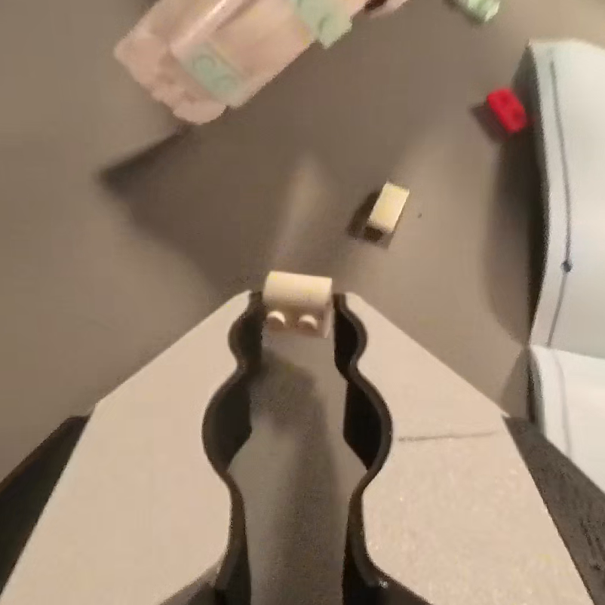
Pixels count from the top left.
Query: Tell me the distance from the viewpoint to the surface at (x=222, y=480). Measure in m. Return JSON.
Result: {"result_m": 0.082}
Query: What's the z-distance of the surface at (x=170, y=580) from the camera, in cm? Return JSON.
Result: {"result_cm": 6.8}
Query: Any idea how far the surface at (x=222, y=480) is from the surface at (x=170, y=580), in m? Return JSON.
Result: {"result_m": 0.017}
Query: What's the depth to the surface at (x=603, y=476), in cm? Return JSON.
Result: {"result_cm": 15.7}
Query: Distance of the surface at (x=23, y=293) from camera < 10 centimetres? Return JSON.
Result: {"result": false}
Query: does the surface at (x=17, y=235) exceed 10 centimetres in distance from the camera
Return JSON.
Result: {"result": true}
